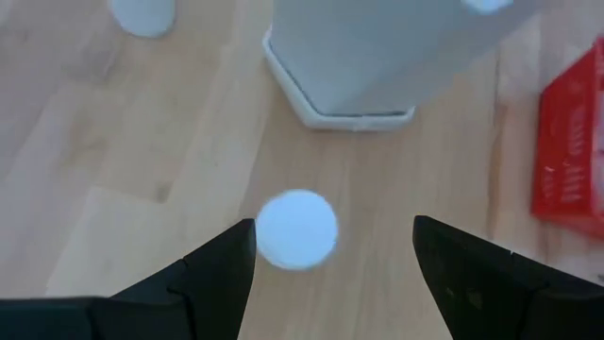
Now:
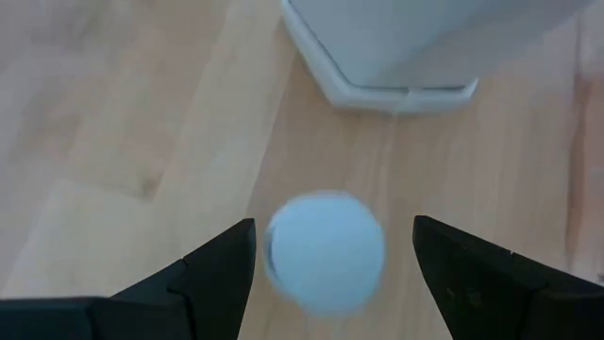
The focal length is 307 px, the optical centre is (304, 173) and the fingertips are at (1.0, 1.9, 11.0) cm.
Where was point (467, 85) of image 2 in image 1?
[407, 111]
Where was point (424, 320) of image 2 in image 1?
[380, 304]
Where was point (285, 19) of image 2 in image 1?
[267, 60]
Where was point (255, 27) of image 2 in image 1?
[243, 65]
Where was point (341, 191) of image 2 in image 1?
[314, 193]
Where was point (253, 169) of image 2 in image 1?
[244, 178]
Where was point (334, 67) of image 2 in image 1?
[305, 98]
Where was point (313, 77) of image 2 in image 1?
[290, 104]
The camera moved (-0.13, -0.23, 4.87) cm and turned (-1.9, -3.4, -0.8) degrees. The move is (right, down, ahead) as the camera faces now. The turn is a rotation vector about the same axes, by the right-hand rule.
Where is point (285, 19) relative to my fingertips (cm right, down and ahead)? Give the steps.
Same point in image 1: (267, 60)
Lens distortion: small
Without the rotation = (267, 60) rotated by (1.9, 3.4, 0.8) degrees = (287, 49)
Parallax in y = 49 − 19 = 30 px
Pixels from centre = 49 − 173 = -124 px
Depth = (focal length × move down − pixels from centre × move ahead) ÷ parallax = (307 × (-0.23) − (-124) × 4.87) ÷ 30 = (-70.61 − (-603.88)) ÷ 30 = 533.27 ÷ 30 = 17.8 cm
Right of the camera = (x − centre x) × depth ÷ focal length = (285 − 304) × 17.8 ÷ 307 = -1.1 cm
Down from the camera = (y − centre y) × depth ÷ focal length = (19 − 173) × 17.8 ÷ 307 = -8.9 cm
Offset = (right, down, depth) − fingertips = (-1.1, -8.9, 17.8) − (1.0, 1.9, 11.0) = (-2.1, -10.8, 6.8) cm
Between the fingers? no
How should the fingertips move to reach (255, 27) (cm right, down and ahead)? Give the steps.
Same point in image 1: (243, 65)
Lens distortion: small
Without the rotation = (243, 65) rotated by (1.9, 3.4, 0.8) degrees = (263, 54)
Parallax in y = 54 − 27 = 27 px
Pixels from centre = 54 − 173 = -119 px
Depth = (focal length × move down − pixels from centre × move ahead) ÷ parallax = (307 × (-0.23) − (-119) × 4.87) ÷ 27 = (-70.61 − (-579.53)) ÷ 27 = 508.92 ÷ 27 = 18.8 cm
Right of the camera = (x − centre x) × depth ÷ focal length = (255 − 304) × 18.8 ÷ 307 = -3.0 cm
Down from the camera = (y − centre y) × depth ÷ focal length = (27 − 173) × 18.8 ÷ 307 = -8.9 cm
Offset = (right, down, depth) − fingertips = (-3.0, -8.9, 18.8) − (1.0, 1.9, 11.0) = (-4.0, -10.8, 7.8) cm
Between the fingers? no
